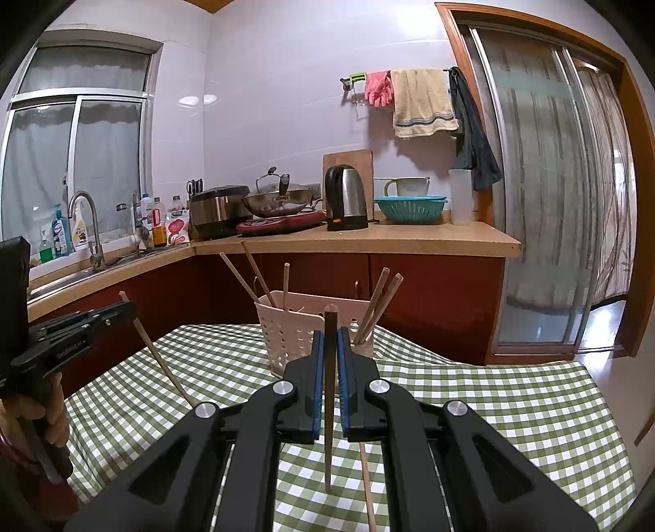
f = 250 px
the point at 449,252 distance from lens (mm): 565
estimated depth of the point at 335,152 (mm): 1164
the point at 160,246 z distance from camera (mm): 1088
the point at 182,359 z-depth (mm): 474
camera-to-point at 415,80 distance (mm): 818
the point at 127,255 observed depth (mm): 968
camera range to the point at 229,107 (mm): 1308
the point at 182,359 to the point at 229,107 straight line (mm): 1603
